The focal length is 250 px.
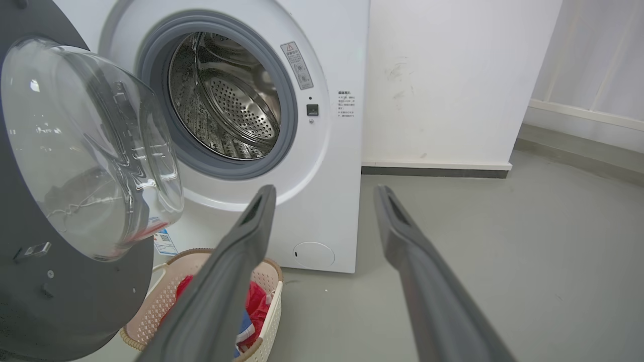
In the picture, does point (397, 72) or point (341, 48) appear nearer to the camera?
point (341, 48)

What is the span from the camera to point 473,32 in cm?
83.7

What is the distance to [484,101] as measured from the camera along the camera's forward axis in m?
0.945

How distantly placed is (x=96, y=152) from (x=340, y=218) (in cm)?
44.9

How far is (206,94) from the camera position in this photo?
87.4 centimetres

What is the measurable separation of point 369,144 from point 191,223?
0.763 m

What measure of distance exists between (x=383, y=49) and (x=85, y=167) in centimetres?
93.1

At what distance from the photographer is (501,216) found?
2.912 feet

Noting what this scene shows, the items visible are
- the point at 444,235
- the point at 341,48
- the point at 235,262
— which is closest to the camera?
the point at 235,262

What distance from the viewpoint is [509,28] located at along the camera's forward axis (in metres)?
0.814

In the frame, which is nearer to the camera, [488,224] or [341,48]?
[341,48]

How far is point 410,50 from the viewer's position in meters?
0.892

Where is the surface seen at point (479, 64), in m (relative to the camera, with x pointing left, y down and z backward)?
(-0.583, -0.415, -0.884)

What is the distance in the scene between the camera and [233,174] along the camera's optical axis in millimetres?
580

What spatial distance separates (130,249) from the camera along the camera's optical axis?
304 millimetres

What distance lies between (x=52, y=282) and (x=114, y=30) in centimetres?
47.0

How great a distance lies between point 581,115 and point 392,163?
1.067 metres

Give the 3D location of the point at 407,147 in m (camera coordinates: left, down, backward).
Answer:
(-0.387, -0.139, -1.084)

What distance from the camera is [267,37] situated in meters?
0.421

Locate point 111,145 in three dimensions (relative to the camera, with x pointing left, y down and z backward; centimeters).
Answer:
(24.4, -3.9, -28.9)

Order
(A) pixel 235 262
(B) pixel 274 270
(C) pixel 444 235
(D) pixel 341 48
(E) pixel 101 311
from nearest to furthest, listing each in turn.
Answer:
(A) pixel 235 262
(E) pixel 101 311
(D) pixel 341 48
(B) pixel 274 270
(C) pixel 444 235

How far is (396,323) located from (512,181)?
0.889m
